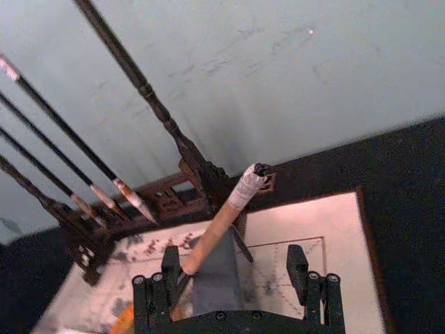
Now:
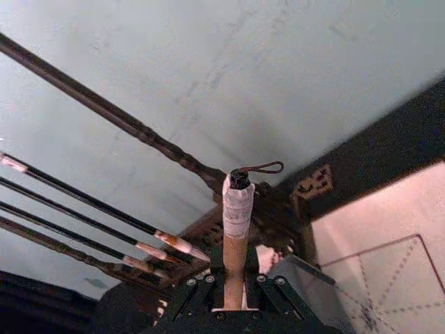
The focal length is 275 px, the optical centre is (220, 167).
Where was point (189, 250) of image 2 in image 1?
[139, 205]
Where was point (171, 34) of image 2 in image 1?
[190, 17]
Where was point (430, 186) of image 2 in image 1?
[341, 206]
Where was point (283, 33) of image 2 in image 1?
[278, 55]
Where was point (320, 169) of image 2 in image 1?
[267, 175]
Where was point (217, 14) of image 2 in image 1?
[233, 19]
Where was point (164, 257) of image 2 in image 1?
[112, 206]
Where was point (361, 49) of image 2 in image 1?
[328, 92]
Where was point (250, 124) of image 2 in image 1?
[225, 119]
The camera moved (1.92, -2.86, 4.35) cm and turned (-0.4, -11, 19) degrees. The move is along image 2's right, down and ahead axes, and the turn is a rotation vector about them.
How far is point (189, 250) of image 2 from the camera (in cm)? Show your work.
In image 1: (139, 205)
Lens distortion: small
Corrected for the turn = (139, 205) rotated by (0.4, 11, -19) degrees = (209, 217)
Parallax in y = 217 - 250 = -33 px
Pixels from centre = 217 - 167 = 50 px
Depth = (focal length × move down - pixels from centre × move ahead) / parallax = (275 × (-2.86) - 50 × 4.35) / (-33) = (-786.5 - 217.5) / (-33) = -1004 / (-33) = 30.4 cm
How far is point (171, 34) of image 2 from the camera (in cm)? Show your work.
In image 1: (190, 17)
Lens distortion: small
Corrected for the turn = (190, 17) rotated by (0.4, 11, -19) degrees = (195, 27)
Parallax in x = 195 - 171 = 24 px
Pixels from centre = 195 - 220 = -25 px
Depth = (focal length × move right - pixels from centre × move ahead) / parallax = (275 × 1.92 - (-25) × 4.35) / 24 = (528 - (-108.75)) / 24 = 636.75 / 24 = 26.5 cm
